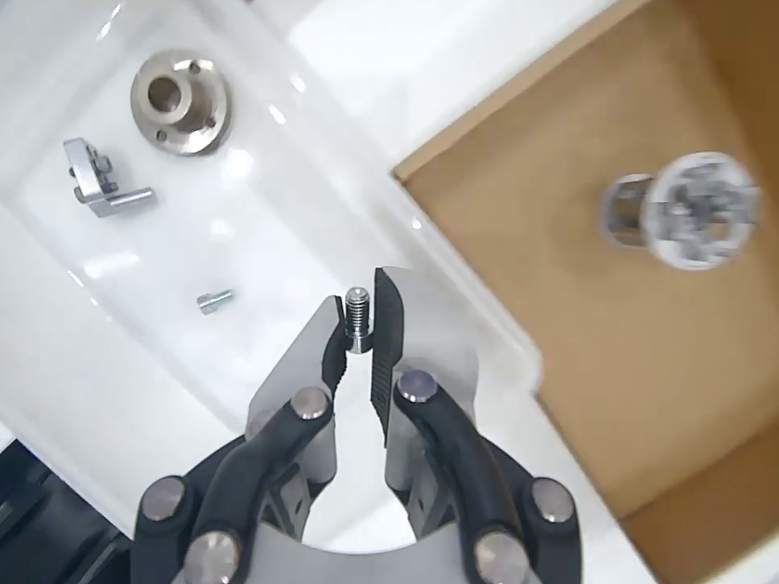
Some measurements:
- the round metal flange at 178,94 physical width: 5.6 cm
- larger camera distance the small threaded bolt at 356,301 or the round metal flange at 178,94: the round metal flange
